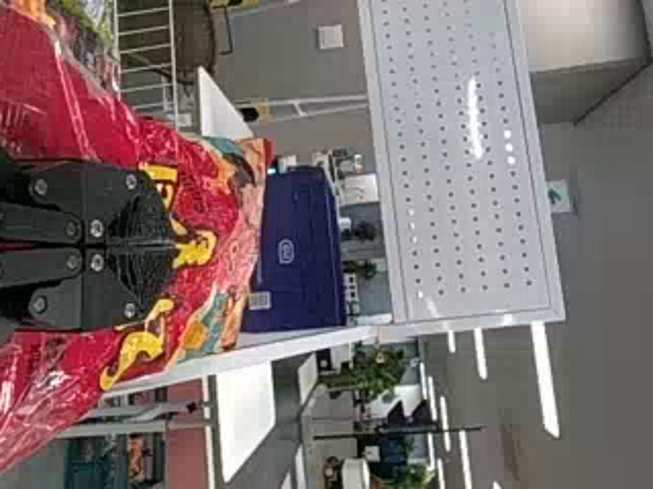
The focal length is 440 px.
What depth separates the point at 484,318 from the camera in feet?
1.658

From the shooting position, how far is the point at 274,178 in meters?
1.433

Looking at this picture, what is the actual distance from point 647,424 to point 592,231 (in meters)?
1.161

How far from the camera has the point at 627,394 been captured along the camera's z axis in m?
2.629

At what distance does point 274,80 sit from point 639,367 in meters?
2.570

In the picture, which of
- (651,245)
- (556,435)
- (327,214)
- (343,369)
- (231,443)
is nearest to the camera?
(231,443)

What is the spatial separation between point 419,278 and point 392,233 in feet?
0.199

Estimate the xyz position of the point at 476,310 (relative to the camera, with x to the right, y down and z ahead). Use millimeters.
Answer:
(172, 76, 509)

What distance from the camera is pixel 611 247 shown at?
104.57 inches

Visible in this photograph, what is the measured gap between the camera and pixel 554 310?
0.501 meters

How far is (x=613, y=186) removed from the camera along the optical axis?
257.8 centimetres

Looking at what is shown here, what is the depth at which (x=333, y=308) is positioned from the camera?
4.396 ft

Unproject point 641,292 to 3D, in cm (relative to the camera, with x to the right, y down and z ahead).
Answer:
(170.9, 26.0, 239.7)

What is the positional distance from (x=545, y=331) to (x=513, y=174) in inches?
145.75

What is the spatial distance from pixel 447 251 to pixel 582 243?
9.710ft

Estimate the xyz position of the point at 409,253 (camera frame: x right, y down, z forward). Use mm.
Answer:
(96, 11, 519)

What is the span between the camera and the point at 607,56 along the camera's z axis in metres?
2.148

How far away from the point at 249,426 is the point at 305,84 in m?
1.695

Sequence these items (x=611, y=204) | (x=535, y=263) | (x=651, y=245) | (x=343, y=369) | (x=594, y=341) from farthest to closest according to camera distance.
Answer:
(x=343, y=369), (x=594, y=341), (x=611, y=204), (x=651, y=245), (x=535, y=263)

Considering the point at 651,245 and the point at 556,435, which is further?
the point at 556,435

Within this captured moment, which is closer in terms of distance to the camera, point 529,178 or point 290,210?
point 529,178

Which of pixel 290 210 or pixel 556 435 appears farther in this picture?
pixel 556 435

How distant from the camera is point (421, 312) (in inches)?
20.22
